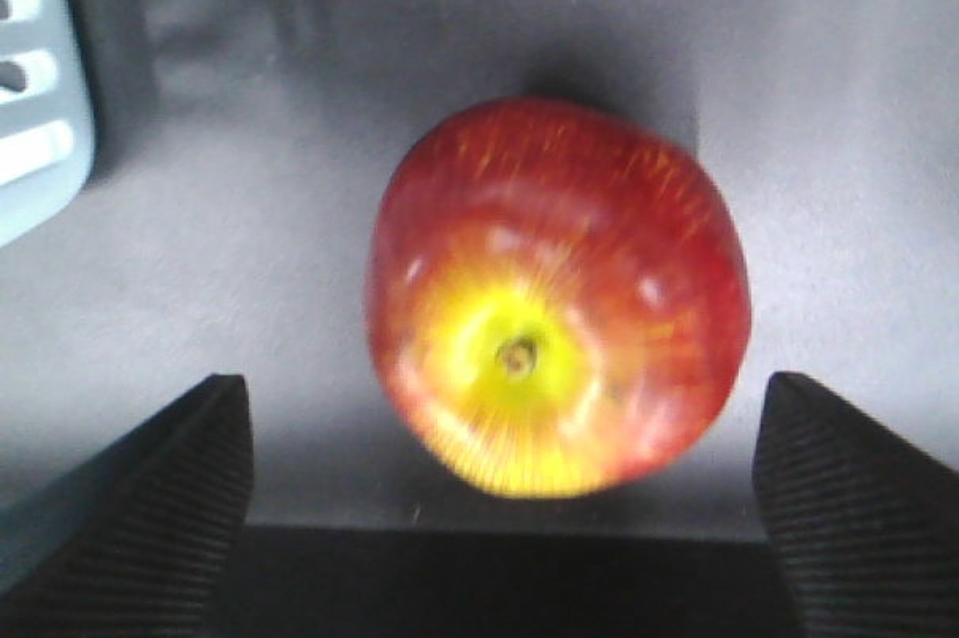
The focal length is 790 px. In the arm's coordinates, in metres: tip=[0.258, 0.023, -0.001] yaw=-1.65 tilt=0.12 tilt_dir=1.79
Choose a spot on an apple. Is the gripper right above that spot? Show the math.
Apple: pixel (558, 301)
Going straight down, the gripper lands at: (525, 385)
Gap right in the picture ~ 0.005 m
Gap up in the picture ~ 0.016 m
Picture right, in the arm's axes = (cos(yaw), sin(yaw)) = (cos(-1.65), sin(-1.65)) = (-0.079, -0.997)
Picture up, in the arm's axes = (-sin(yaw), cos(yaw)) = (0.997, -0.079)
Move = gap right * picture right + gap up * picture up = 0.005 * (-0.079, -0.997) + 0.016 * (0.997, -0.079) = (0.016, -0.006) m
Goal = tip + move = (0.258, 0.023) + (0.016, -0.006) = (0.274, 0.017) m
Length of the move = sqrt(0.016**2 + (-0.006)**2) = 0.017 m
Lined up (within 0.02 m)? 0.017 < 0.02, so yes
